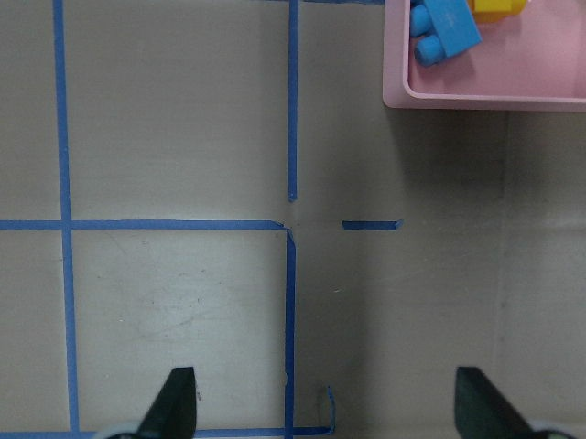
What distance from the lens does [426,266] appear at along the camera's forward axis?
0.476 metres

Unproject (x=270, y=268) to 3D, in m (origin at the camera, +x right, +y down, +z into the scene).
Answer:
(-0.027, 0.052, 0.468)

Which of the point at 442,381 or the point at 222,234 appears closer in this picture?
the point at 222,234

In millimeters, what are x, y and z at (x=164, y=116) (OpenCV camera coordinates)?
(-138, -110, 446)

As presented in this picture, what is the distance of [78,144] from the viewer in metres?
0.444

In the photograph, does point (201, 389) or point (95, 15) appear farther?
point (201, 389)

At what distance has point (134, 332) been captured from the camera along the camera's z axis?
467mm

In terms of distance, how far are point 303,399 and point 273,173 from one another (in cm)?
25.9

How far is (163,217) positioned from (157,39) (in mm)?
184

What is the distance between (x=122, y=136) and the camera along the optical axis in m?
0.446

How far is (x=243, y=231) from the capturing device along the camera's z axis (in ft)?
1.516

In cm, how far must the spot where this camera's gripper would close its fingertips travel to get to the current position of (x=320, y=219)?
31.1

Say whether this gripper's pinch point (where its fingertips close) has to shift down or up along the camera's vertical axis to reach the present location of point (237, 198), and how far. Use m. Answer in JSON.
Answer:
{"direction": "up", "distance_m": 0.083}

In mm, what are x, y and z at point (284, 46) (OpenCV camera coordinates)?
(-12, -184, 445)

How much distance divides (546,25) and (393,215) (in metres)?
0.261

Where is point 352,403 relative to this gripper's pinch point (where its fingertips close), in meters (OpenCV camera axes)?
(0.053, 0.153, 0.328)

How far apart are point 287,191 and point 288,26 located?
17.2 centimetres

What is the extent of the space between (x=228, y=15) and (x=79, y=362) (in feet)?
1.337

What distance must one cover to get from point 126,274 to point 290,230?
0.184 m

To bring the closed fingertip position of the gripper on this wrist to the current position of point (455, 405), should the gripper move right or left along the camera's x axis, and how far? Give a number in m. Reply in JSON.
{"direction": "right", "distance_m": 0.043}

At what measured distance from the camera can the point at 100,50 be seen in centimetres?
43.6

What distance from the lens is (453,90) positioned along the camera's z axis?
0.455 metres

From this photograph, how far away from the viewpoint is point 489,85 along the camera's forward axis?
0.457 m

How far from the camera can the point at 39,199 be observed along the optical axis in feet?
1.470
